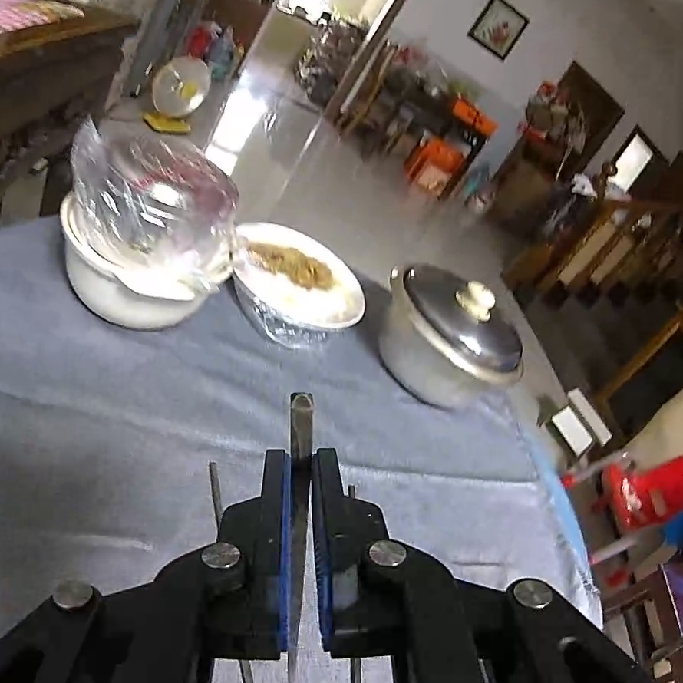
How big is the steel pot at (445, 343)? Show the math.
Physical size ≈ 17.0 cm
Edge pixels: (441, 407), (464, 280)
Size in pixels = √((464 − 441)² + (407 − 280)²) = 129 px
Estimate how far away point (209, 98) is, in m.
3.135
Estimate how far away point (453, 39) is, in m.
3.698
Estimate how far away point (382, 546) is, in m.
0.080
